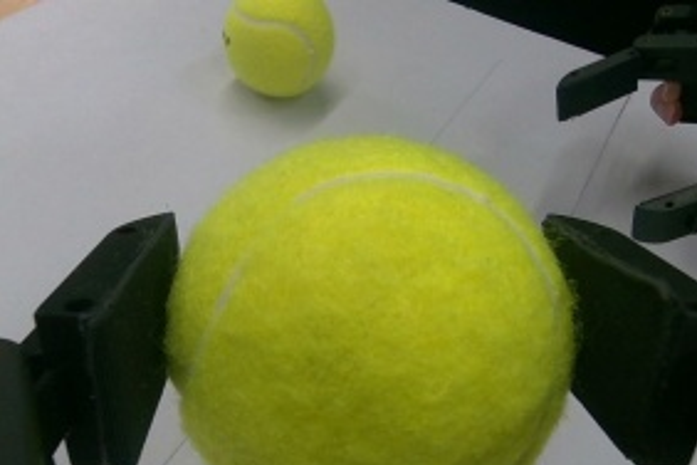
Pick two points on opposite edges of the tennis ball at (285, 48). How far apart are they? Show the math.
Real size ≈ 6.2 cm
Edge pixels: (226, 48), (332, 48)
Size in the image = 332 - 226 = 106 px
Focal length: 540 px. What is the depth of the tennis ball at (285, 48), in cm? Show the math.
Distance from the camera = focal length · real size / size in the image = 540 · 6.2 / 106 = 31.6 cm
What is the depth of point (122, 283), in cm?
7.8
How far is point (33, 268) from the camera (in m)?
0.246
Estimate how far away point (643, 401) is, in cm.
7.8
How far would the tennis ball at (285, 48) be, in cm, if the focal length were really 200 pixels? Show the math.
Distance from the camera = focal length · real size / size in the image = 200 · 6.2 / 106 = 11.7 cm
